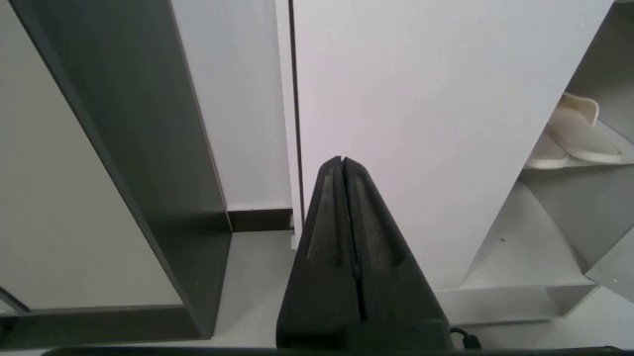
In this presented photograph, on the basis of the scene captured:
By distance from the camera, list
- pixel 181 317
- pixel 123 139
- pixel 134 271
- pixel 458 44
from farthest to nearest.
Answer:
pixel 181 317 > pixel 134 271 > pixel 123 139 > pixel 458 44

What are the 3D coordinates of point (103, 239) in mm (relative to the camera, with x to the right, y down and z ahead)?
(-251, 68, 394)

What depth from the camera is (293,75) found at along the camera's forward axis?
0.270 m

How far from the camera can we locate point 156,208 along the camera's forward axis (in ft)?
1.331

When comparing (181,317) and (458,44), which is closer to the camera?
(458,44)

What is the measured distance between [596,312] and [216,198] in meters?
0.758

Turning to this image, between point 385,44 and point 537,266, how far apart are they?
1.619 feet

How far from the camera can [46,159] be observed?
0.312 meters

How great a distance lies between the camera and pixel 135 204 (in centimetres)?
36.0

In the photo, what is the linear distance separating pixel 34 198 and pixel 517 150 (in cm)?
49.9

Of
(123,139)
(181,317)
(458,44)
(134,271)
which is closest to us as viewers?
(458,44)

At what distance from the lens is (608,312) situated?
61.7cm

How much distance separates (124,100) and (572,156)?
53.8 centimetres

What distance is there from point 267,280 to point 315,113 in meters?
0.493

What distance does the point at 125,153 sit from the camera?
0.343 m

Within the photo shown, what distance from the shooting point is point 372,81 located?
0.900 feet

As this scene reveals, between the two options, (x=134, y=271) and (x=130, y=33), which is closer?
(x=130, y=33)

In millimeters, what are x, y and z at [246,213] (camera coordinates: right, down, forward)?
(-153, 68, 745)

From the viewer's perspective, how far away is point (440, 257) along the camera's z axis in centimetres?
45.2

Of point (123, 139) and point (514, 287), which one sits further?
point (514, 287)

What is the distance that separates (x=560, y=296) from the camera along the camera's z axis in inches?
23.02

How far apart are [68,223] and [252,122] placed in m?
0.321

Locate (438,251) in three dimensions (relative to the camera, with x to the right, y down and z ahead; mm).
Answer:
(166, 93, 443)
